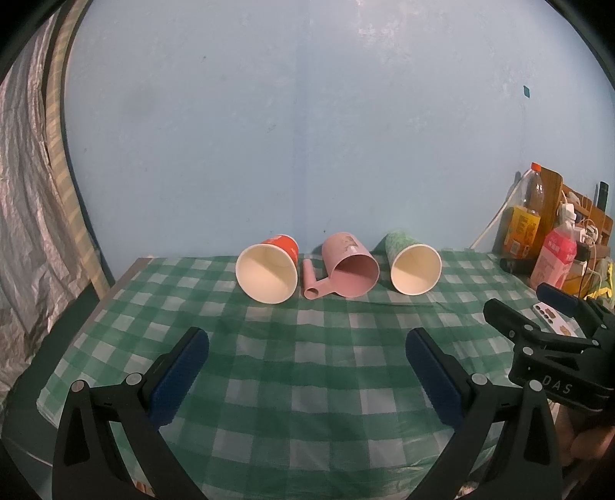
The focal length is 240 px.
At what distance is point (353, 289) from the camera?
0.359 meters

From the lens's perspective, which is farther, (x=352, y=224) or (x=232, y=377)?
(x=352, y=224)

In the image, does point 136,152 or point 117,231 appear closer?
point 136,152

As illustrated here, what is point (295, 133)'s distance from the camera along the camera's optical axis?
1.176ft

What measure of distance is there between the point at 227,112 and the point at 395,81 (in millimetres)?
301

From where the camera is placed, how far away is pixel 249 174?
0.388 m

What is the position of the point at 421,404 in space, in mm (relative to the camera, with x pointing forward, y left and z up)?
(191, -120, -151)

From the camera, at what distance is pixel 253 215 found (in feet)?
1.392

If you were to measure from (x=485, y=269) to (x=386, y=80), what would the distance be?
1.452ft

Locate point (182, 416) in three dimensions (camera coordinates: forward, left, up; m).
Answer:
(0.170, 0.121, -0.154)

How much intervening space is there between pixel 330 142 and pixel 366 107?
94mm

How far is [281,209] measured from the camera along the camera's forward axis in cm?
42.4

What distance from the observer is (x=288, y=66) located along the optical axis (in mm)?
296

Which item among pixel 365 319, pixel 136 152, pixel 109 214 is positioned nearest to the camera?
pixel 365 319

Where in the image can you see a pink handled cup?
(348, 265)

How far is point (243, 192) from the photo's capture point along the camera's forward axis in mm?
403

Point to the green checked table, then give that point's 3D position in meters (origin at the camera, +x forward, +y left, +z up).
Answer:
[308, 365], at (0.242, -0.003, -0.117)

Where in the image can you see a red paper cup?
(269,271)

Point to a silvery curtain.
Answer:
(27,200)

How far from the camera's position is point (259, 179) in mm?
394

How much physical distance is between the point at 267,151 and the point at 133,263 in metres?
0.364

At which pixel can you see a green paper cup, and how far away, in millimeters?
(413, 265), 390 millimeters
